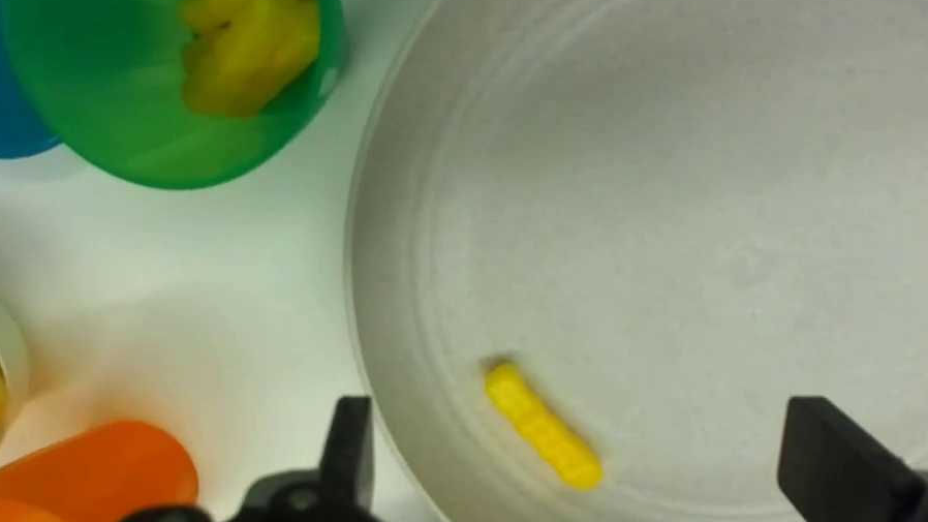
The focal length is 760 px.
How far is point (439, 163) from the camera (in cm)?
23.8
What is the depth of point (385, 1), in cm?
23.7
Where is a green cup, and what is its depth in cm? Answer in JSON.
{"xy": [93, 85], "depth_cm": 19.7}
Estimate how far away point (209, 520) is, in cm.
11.2
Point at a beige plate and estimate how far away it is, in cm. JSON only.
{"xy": [745, 179], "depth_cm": 23.5}
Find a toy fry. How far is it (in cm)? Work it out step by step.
Pixel: (546, 426)
Edges: (490, 370), (596, 485)
Span in pixels = sqrt((596 - 490)^2 + (485 - 370)^2) = 156 px
Real span ≈ 5.4 cm
Depth = focal length * real span / span in pixels = 760 * 5.4 / 156 = 26.3 cm
